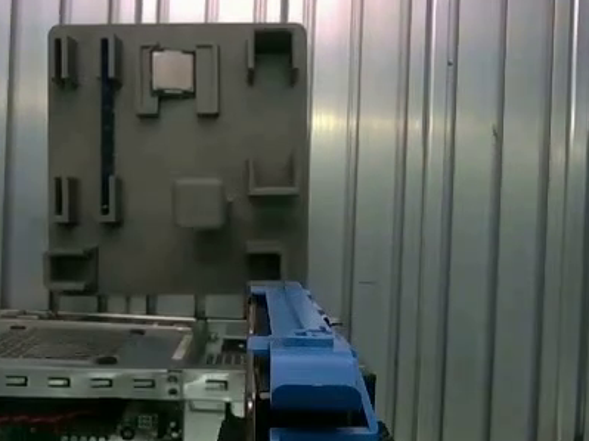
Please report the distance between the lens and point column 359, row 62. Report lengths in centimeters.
Roughly 48.9 cm.
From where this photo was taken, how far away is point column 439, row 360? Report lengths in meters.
Roughly 0.492 m.
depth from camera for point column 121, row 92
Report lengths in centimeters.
Roughly 46.2 cm.
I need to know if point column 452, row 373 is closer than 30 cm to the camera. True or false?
False.
